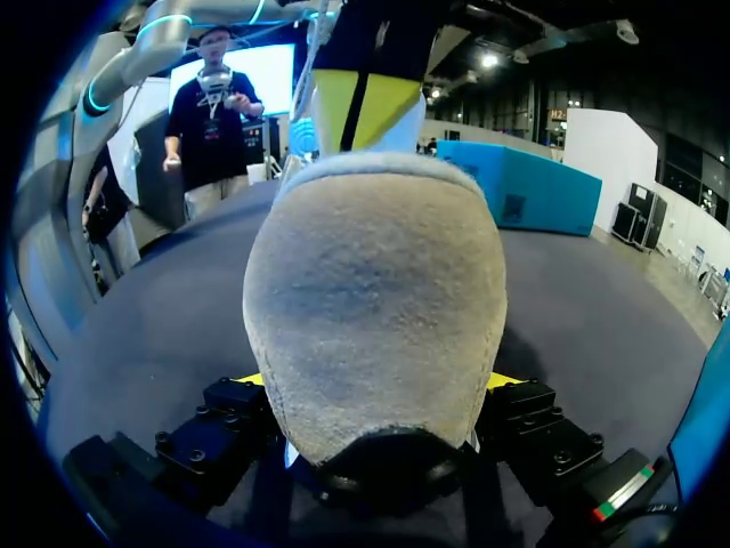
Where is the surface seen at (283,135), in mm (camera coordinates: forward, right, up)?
(3786, -1896, 2829)

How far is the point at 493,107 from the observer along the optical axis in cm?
487.4

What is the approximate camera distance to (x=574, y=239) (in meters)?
0.367

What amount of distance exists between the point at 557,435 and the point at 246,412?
0.318 feet

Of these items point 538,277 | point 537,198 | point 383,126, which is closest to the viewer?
point 383,126

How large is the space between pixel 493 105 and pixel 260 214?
7309mm

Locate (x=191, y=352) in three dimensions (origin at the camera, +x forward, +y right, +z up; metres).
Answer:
(0.139, -0.149, -0.056)

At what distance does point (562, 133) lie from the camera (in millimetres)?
3852

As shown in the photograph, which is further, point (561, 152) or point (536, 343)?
point (561, 152)

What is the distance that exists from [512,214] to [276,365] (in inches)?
16.53

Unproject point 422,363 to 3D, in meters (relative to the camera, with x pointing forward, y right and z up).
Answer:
(0.053, 0.010, -0.019)

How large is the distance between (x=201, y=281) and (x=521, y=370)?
322mm

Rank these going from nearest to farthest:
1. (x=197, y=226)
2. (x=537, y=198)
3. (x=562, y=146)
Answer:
(x=537, y=198) < (x=197, y=226) < (x=562, y=146)

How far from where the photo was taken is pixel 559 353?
145 mm

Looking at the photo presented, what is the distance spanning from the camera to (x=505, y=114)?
476.9 centimetres

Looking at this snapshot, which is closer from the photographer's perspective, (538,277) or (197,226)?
(538,277)

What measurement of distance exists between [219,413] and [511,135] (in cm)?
725.1

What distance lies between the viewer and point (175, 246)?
1.018 ft

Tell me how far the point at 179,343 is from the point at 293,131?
3301 millimetres

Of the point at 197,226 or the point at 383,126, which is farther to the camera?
the point at 197,226

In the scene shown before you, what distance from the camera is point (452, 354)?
0.179 feet

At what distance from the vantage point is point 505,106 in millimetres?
4646

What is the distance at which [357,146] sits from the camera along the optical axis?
0.268ft
